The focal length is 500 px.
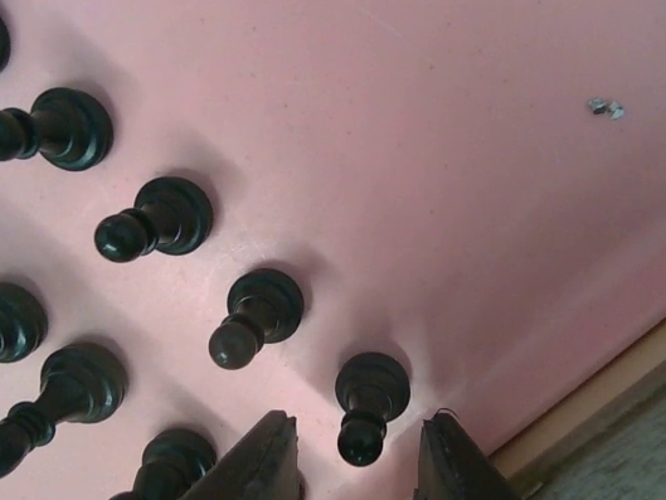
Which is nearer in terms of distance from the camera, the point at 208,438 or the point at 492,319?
the point at 492,319

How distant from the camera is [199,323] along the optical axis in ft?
0.359

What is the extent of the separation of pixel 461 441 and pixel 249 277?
5.1 centimetres

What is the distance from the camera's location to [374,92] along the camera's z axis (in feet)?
0.290

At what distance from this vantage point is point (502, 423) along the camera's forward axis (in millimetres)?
92

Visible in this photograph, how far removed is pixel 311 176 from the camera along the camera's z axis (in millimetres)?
95

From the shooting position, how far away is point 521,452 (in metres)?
0.085

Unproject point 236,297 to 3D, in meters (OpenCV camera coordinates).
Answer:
(-0.019, 0.010, 0.101)

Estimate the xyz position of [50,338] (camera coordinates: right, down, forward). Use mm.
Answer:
(-67, 21, 119)

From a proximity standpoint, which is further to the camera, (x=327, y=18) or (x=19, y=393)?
(x=19, y=393)

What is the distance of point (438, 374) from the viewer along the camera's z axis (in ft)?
0.331

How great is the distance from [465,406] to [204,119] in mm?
77

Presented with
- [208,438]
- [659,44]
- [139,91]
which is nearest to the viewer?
[659,44]

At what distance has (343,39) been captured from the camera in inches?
3.43

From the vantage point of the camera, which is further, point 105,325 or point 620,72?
point 105,325

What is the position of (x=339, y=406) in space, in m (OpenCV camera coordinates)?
(0.001, 0.035, 0.108)

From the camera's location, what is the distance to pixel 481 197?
89 millimetres

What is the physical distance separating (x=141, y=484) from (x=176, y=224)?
2.34 inches

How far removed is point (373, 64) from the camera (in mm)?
87

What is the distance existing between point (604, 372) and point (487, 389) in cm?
2.3

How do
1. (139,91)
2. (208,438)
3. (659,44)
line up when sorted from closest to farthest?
(659,44) → (139,91) → (208,438)

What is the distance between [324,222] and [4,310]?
76 mm

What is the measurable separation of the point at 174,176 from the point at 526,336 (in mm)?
77
